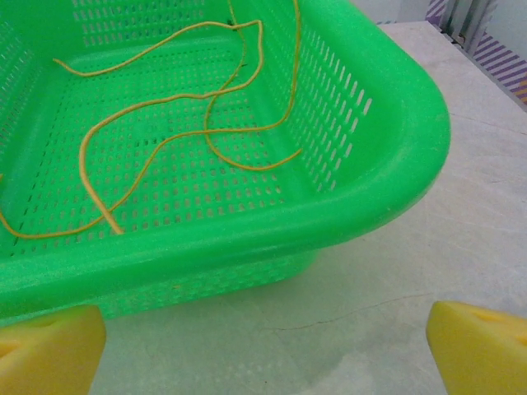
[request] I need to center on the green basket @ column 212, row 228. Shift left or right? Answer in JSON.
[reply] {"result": "left"}
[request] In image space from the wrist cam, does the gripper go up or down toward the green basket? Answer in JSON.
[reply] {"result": "up"}
